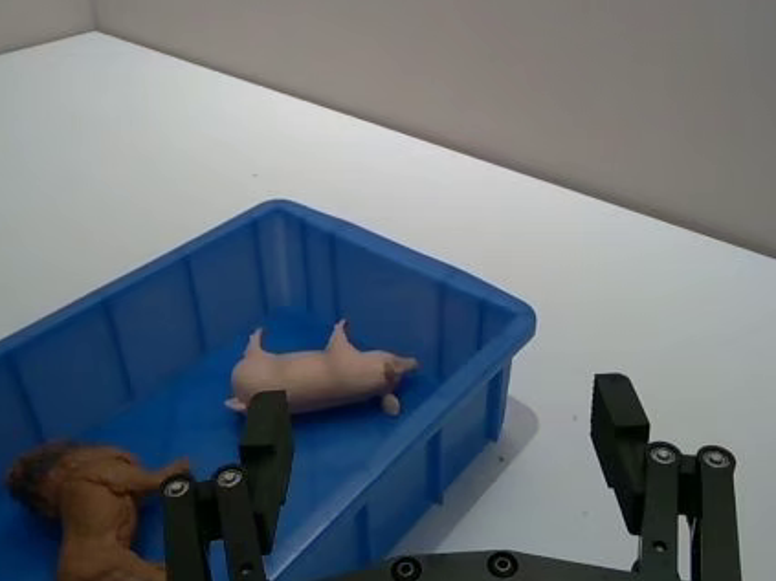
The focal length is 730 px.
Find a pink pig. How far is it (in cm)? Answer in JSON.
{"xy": [340, 374], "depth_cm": 36.1}
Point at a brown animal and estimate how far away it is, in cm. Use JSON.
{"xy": [90, 488], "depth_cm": 29.5}
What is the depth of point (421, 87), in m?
0.634
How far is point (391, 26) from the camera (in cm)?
62.5
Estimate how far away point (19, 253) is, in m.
0.504
